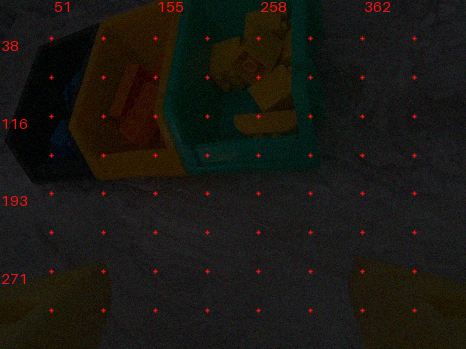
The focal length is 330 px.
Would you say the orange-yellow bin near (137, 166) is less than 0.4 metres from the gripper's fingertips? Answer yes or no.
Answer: yes
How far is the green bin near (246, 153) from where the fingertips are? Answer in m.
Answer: approx. 0.175 metres
